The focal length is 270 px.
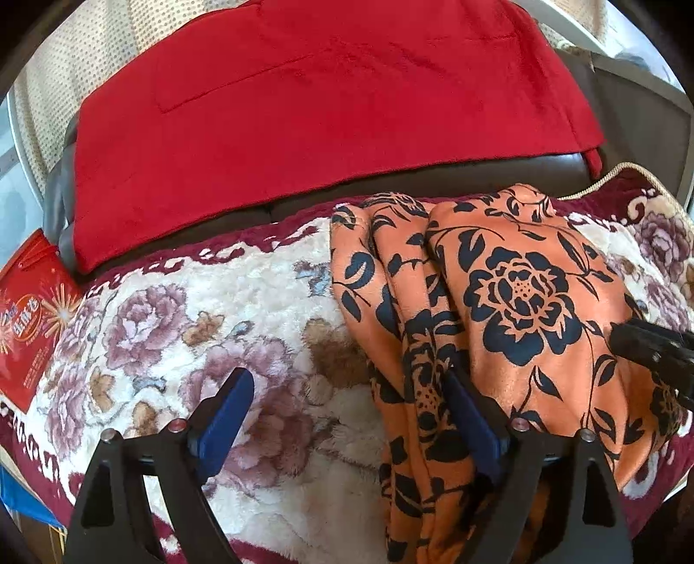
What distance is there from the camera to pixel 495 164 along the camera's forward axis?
0.372m

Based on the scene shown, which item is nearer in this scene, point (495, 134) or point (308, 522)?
point (308, 522)

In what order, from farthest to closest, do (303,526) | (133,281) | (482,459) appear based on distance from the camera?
(133,281) > (303,526) > (482,459)

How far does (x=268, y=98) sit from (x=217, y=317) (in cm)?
39.6

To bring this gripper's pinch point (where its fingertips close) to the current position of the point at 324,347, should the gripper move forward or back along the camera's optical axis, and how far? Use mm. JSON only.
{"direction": "forward", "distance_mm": 67}

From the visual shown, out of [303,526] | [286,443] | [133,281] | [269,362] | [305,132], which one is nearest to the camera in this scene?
[303,526]

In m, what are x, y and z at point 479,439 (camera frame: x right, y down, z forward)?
(0.045, 0.047, 0.073)

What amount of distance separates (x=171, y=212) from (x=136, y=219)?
9.9cm

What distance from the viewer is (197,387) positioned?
18.6 centimetres

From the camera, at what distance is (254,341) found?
0.681ft

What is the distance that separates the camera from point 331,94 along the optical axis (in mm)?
360

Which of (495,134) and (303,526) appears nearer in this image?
(303,526)

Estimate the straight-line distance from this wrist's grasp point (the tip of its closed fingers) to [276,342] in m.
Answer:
0.091

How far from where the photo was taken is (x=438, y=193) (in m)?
0.404

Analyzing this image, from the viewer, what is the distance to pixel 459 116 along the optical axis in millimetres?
347

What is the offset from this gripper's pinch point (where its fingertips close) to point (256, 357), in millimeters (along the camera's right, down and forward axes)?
(-70, 10, 67)

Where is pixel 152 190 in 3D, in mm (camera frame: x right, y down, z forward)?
(-384, -216, 394)

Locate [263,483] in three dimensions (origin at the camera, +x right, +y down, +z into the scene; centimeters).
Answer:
(-5.3, 11.7, 13.5)

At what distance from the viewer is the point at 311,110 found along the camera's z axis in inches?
14.71

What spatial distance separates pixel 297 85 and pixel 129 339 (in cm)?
46.6

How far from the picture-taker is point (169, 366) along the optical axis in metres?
0.201

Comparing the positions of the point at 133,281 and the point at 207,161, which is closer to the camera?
the point at 133,281

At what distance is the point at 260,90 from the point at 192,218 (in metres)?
0.267

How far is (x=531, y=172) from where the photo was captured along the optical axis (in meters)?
0.371

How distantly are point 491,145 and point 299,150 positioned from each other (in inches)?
13.12

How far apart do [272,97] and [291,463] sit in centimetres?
51.8

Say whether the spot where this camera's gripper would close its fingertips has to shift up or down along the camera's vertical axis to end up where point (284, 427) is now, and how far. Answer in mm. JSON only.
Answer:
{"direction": "down", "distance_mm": 51}
